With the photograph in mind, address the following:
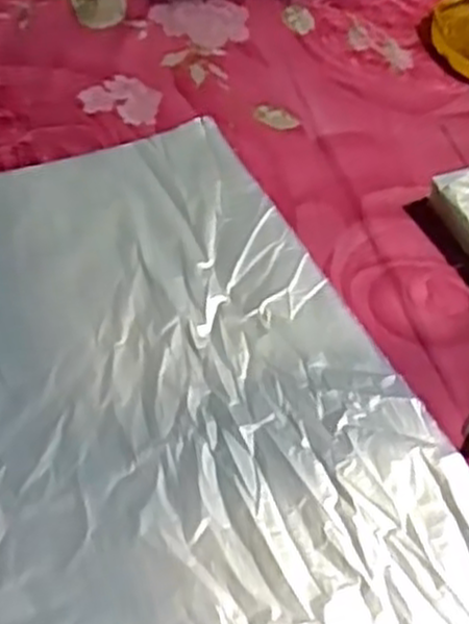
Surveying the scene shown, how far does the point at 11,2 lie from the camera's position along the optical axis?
25.26 inches

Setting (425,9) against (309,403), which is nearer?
(309,403)

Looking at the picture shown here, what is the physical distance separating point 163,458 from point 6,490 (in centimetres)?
8.4

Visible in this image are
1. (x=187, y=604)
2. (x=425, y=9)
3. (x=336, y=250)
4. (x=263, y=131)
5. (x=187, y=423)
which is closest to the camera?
(x=187, y=604)

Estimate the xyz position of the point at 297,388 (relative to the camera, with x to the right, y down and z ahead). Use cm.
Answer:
(3.7, 4.4, 48.9)

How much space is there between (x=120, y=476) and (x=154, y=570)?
2.11 inches

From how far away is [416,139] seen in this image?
63.8 cm

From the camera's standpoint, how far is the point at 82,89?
0.613 m

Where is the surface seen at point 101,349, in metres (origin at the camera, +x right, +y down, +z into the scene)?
(-0.078, 0.022, 0.484)

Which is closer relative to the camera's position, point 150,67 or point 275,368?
point 275,368

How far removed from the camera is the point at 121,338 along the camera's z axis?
491 mm

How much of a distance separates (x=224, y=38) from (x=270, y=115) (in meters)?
0.090

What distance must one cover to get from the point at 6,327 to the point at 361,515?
8.89 inches

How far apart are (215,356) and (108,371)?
0.211 feet

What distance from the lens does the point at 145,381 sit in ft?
1.564

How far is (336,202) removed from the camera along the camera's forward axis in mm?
591

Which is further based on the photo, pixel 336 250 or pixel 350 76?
pixel 350 76

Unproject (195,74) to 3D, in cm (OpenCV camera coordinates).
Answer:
(-3.0, -18.4, 64.3)

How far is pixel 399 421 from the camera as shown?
19.10 inches

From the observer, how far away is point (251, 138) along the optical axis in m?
0.614

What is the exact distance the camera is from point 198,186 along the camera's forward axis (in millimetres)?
571

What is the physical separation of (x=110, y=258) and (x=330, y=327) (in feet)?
0.474

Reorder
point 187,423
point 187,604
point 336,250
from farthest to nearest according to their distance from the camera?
point 336,250 > point 187,423 > point 187,604
